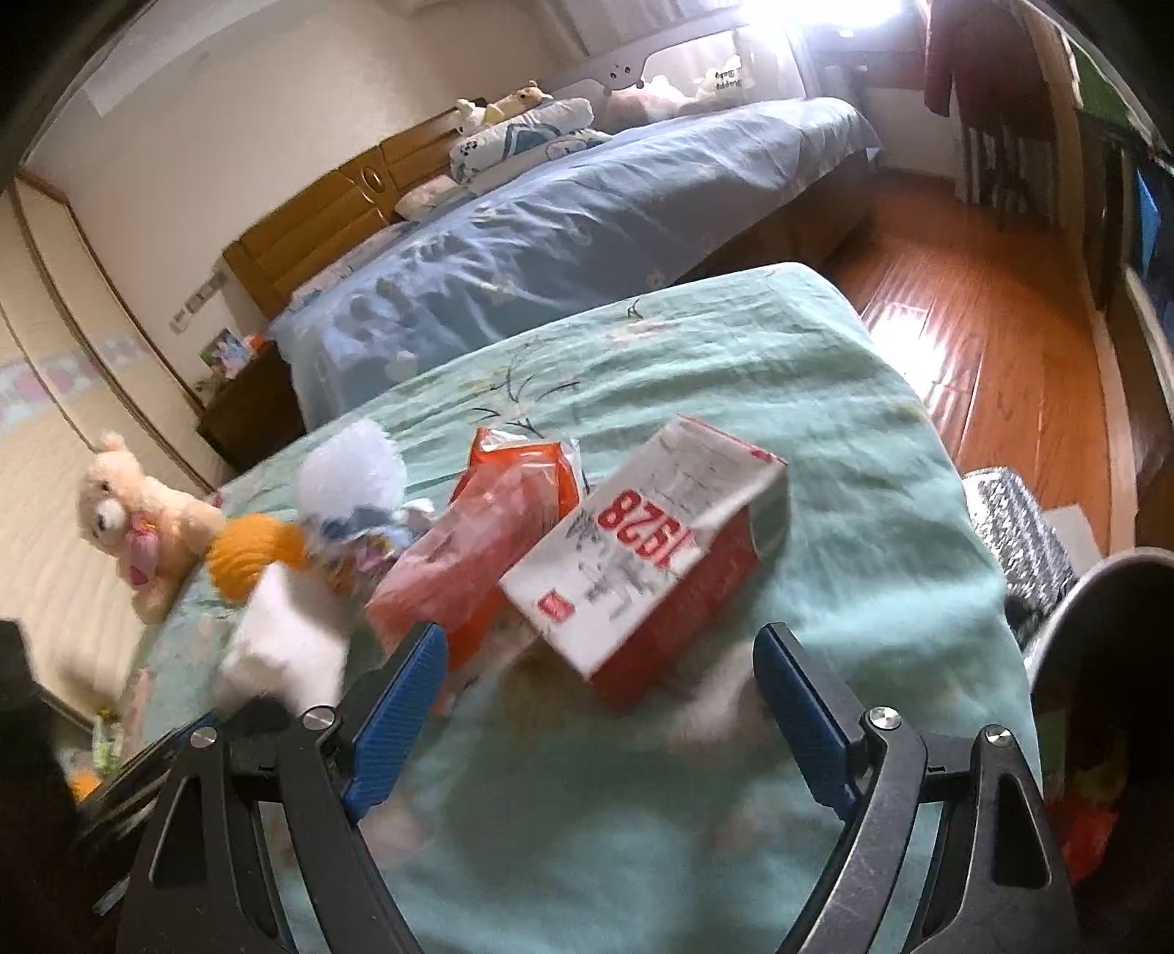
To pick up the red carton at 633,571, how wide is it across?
0.053 m
